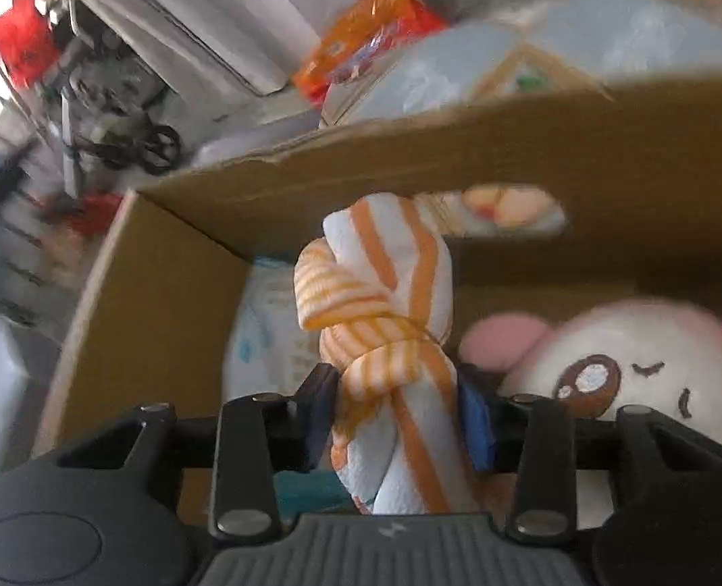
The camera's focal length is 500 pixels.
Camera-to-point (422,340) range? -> 13.4 cm
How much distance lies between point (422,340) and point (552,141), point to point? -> 7.1 cm
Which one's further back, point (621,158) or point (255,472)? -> point (621,158)
